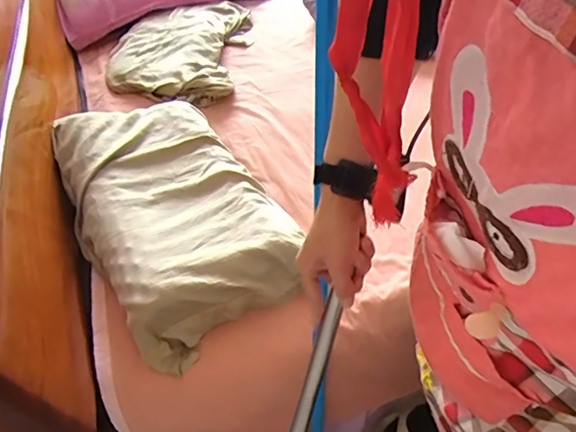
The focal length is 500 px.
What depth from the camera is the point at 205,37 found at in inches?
63.69

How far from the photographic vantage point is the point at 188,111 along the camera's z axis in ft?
4.02

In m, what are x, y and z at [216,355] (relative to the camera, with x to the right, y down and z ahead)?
(-0.125, 0.244, 0.871)

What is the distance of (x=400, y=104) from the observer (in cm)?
32.8

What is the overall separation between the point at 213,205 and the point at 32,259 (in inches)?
13.50

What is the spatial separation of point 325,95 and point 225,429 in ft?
2.17

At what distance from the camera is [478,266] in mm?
329

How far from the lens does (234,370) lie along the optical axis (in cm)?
85.7

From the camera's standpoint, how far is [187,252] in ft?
2.98

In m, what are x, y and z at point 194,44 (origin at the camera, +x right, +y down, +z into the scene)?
(-0.292, -0.537, 1.561)

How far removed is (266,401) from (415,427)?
1.573 ft

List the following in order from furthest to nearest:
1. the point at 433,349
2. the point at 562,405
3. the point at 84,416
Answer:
1. the point at 84,416
2. the point at 433,349
3. the point at 562,405

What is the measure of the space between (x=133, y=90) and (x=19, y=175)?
22.20 inches

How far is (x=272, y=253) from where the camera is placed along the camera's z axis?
0.93m

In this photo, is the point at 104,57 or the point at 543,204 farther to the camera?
the point at 104,57

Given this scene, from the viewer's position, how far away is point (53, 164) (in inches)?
42.68

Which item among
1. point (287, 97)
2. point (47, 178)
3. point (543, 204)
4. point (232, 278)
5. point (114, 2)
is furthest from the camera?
point (114, 2)

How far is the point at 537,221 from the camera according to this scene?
24.6cm

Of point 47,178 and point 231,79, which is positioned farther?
point 231,79

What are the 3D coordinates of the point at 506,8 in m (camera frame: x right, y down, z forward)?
(0.091, -0.086, 0.206)

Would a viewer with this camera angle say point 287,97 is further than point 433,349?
Yes

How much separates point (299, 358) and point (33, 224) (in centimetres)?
63.8

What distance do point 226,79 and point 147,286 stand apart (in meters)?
0.83
